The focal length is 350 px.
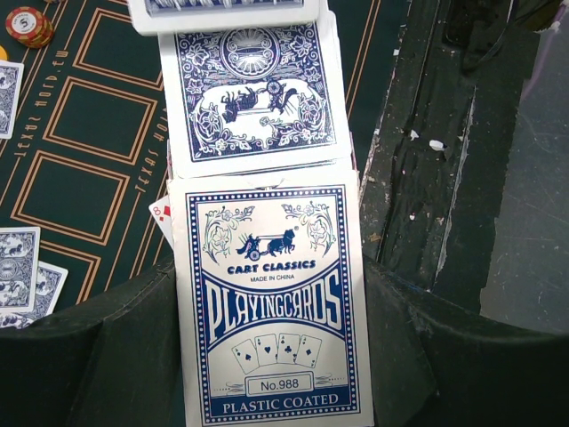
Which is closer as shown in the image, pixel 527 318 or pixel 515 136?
pixel 527 318

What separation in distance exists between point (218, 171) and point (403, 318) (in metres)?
0.073

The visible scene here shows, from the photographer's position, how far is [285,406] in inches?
4.59

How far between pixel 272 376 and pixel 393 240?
30.3cm

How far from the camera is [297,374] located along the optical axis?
0.212 feet

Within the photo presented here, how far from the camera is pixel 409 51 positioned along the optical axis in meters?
0.420

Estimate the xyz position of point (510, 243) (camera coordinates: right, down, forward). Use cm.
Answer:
(26.2, 3.0, 38.8)

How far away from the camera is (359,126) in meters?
0.399

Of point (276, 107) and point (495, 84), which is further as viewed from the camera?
point (495, 84)

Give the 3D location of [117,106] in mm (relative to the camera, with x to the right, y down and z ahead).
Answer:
(-181, -124, 391)

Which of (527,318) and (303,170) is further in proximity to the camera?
(527,318)

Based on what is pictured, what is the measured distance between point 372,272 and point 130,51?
0.409m

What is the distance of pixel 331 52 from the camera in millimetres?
125

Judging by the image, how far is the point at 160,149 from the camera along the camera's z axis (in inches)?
15.18

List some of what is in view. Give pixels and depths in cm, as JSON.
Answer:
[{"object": "card box", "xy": [271, 267], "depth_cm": 11.7}]

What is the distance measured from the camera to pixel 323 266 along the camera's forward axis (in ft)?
0.389

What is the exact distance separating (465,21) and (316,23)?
0.409 meters

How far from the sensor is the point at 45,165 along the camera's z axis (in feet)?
1.240
